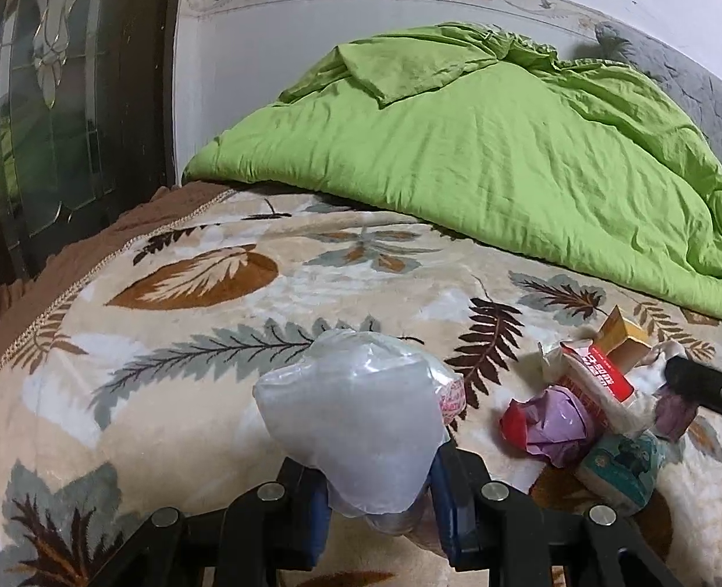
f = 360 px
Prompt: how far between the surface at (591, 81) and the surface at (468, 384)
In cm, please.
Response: around 78.7 centimetres

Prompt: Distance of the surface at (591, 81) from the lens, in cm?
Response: around 58.3 centimetres

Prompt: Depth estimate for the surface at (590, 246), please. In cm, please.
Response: around 44.8 centimetres

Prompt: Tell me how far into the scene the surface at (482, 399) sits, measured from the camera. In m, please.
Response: around 0.237 metres

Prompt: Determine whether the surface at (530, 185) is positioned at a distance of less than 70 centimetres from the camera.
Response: yep

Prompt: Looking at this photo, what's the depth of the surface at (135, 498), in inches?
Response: around 5.5 inches

